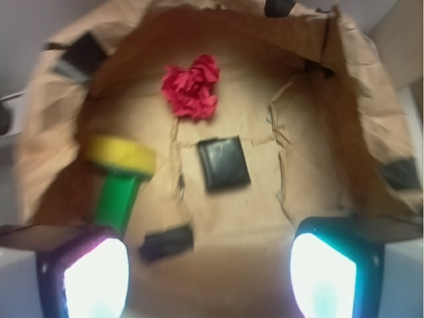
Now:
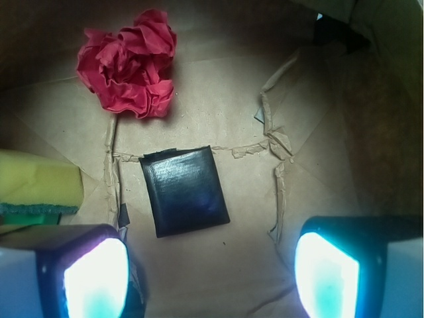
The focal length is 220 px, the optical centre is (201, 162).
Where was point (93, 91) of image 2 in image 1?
[168, 102]
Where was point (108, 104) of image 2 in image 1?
[176, 110]
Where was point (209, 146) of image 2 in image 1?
[238, 137]
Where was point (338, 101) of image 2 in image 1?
[322, 109]
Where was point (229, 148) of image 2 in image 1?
[249, 139]
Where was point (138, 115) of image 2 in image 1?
[194, 117]
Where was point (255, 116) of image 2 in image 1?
[266, 118]
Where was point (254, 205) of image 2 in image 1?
[266, 175]
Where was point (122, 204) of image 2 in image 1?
[181, 173]
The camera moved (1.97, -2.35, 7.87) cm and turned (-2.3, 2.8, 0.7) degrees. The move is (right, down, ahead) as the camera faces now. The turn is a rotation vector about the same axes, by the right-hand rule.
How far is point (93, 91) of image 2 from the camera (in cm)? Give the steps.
In image 1: (168, 102)
Lens distortion: small
With the camera's turn undone = (168, 102) rotated by (2.3, -2.8, -0.7) degrees = (156, 92)
Parallax in x = 156 − 93 = 63 px
Pixels from centre = 156 − 201 = -45 px
Depth = (focal length × move right − pixels from centre × move ahead) / parallax = (220 × 1.97 − (-45) × 7.87) / 63 = (433.4 − (-354.15)) / 63 = 787.55 / 63 = 12.5 cm
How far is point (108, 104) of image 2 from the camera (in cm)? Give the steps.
In image 1: (176, 110)
Lens distortion: small
With the camera's turn undone = (176, 110) rotated by (2.3, -2.8, -0.7) degrees = (164, 101)
Parallax in x = 164 − 108 = 56 px
Pixels from centre = 164 − 201 = -37 px
Depth = (focal length × move right − pixels from centre × move ahead) / parallax = (220 × 1.97 − (-37) × 7.87) / 56 = (433.4 − (-291.19)) / 56 = 724.59 / 56 = 12.9 cm
